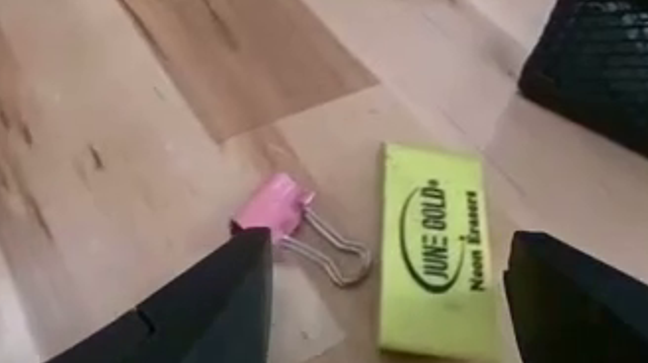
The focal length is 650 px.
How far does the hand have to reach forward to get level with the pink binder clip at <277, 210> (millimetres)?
That'd be 15 millimetres.
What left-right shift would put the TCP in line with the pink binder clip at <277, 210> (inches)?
Looks like 0.9 inches to the left.
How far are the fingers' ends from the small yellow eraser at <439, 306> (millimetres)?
Something like 12 millimetres.
